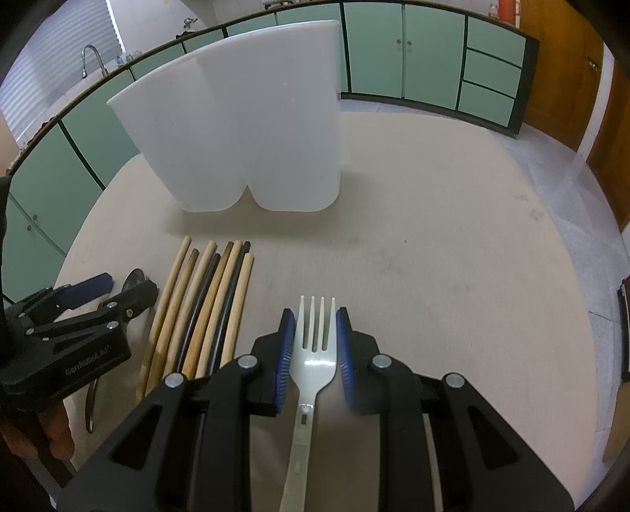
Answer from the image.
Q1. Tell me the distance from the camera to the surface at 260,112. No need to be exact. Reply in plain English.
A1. About 4 in.

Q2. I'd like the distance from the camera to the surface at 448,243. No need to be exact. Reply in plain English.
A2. I'd say 6 in.

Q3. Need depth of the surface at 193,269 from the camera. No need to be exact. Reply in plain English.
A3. Its depth is about 6 in.

